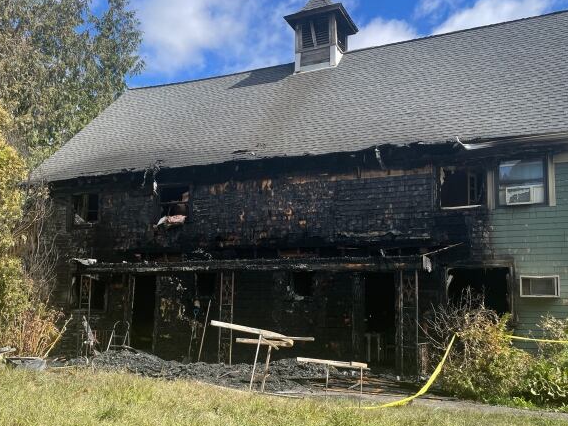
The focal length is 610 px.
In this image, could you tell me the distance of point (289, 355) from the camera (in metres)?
15.3

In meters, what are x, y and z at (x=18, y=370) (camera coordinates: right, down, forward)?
(-3.83, 2.27, 8.70)

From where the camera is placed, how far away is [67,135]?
30.5 metres

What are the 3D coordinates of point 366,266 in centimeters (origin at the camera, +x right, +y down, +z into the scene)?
(171, 111, 1281)

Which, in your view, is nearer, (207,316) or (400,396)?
(400,396)

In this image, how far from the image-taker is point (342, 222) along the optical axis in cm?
1486

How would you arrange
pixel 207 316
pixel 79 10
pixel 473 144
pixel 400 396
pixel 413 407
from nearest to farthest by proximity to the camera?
pixel 413 407, pixel 400 396, pixel 473 144, pixel 207 316, pixel 79 10

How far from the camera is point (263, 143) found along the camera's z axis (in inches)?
646

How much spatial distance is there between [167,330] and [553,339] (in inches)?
377

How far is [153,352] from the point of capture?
15.8 meters

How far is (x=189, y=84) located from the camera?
22828mm

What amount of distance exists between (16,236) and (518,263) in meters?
12.6

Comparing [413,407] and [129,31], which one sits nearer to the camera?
[413,407]

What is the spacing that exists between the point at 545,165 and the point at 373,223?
390 centimetres

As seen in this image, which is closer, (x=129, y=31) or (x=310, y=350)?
(x=310, y=350)

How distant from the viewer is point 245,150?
1621 cm

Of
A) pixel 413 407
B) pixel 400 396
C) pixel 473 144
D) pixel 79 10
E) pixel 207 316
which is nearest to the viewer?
pixel 413 407

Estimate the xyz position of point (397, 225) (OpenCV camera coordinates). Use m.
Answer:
(2.62, 0.29, 14.25)

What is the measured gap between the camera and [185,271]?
610 inches

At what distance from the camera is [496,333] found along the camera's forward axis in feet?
36.0

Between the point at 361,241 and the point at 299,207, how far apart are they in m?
1.93

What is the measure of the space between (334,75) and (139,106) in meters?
7.60

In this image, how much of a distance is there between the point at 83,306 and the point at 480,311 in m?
11.6
